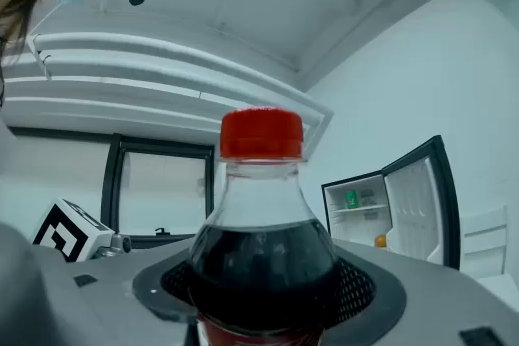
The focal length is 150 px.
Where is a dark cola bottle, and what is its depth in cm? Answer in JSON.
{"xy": [262, 280], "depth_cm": 5.8}
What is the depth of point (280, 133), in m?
0.07
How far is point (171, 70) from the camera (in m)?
0.82
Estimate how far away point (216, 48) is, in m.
1.43
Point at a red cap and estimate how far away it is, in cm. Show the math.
Position in the image: (260, 132)
Edges: (261, 107), (261, 159)
Apparent size = 159 - 107 = 52 px
Actual size ~ 2.4 cm
Distance = focal length * actual size / apparent size = 150 * 2.4 / 52 = 6.9 cm
